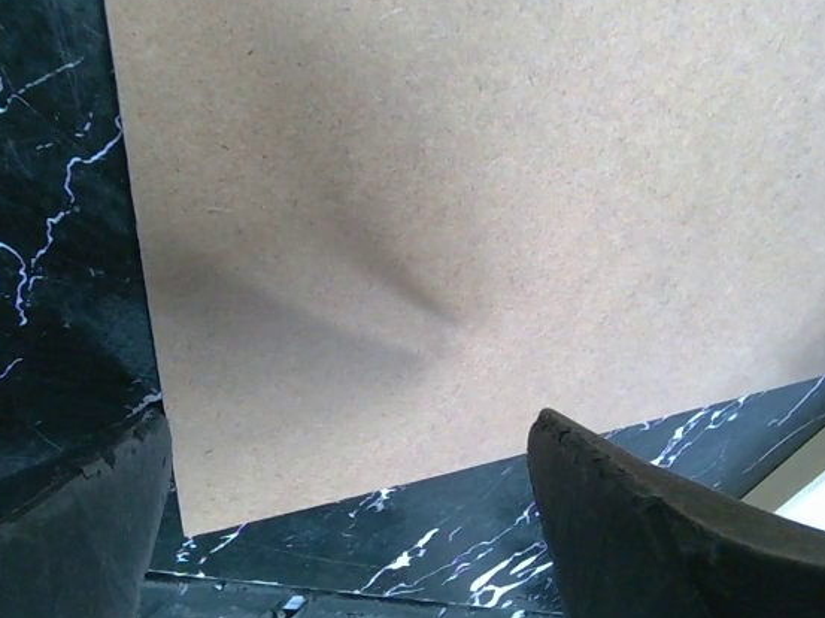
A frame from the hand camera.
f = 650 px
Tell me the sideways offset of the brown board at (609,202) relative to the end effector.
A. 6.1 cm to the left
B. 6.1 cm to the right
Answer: B
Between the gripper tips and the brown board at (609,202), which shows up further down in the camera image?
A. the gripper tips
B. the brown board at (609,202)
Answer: A
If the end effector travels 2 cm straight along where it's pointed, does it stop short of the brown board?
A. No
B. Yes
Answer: B
